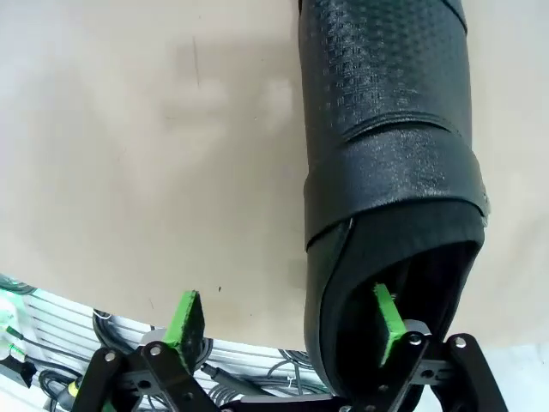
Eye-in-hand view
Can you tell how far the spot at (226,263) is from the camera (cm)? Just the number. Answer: 19
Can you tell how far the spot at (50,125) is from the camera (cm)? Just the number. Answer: 15
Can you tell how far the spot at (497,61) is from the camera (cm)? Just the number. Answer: 14
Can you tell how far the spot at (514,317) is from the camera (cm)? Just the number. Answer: 23
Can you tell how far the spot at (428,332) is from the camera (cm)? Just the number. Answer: 10
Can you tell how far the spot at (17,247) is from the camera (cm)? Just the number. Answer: 19
